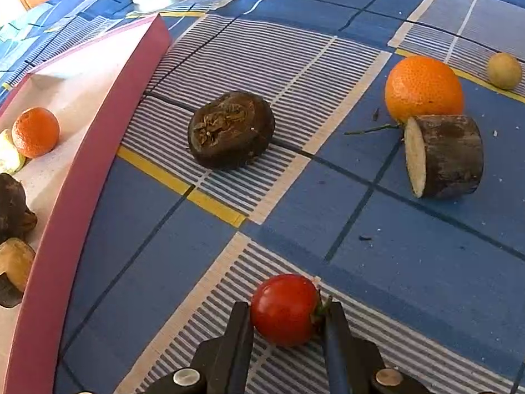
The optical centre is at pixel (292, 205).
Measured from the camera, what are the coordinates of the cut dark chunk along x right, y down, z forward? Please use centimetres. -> [6.2, -2.5, 12.0]
